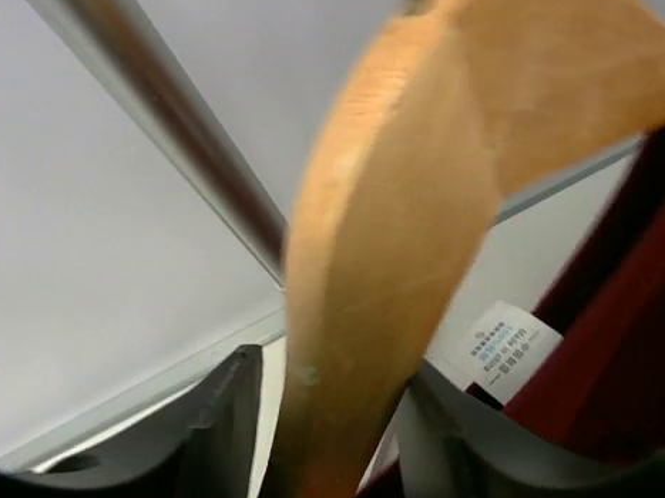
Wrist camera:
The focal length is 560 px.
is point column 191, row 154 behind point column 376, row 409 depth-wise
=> Yes
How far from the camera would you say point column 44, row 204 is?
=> 375mm
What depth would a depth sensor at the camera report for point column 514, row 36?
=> 105mm
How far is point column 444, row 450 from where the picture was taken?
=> 79mm
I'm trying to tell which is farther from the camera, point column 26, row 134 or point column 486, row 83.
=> Point column 26, row 134
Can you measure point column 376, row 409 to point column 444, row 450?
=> 40mm
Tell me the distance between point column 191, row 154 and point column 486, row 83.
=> 100mm
